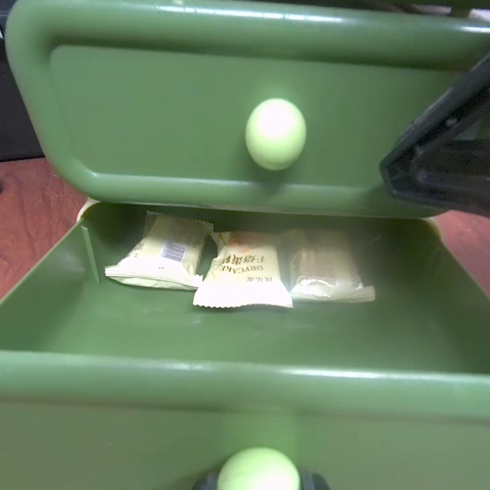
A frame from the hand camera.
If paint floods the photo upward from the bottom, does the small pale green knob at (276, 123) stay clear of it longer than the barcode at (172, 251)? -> yes
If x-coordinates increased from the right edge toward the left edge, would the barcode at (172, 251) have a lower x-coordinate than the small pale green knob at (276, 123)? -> no
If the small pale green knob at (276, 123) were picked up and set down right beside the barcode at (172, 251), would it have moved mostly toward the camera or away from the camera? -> away from the camera
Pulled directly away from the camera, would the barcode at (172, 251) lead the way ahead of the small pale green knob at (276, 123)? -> yes
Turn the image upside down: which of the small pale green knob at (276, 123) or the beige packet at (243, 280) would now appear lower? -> the small pale green knob
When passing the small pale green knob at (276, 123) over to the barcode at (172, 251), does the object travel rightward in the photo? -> no
